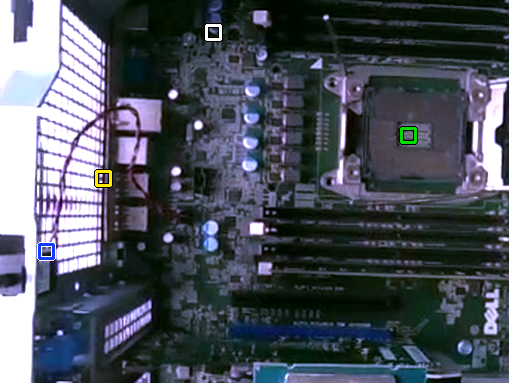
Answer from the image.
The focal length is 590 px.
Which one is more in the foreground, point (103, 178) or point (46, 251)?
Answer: Point (46, 251).
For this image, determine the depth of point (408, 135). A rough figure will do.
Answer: 333mm.
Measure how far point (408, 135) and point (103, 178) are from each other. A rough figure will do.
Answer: 168mm.
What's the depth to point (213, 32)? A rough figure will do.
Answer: 345mm.
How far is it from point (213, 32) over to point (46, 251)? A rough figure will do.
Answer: 182mm.
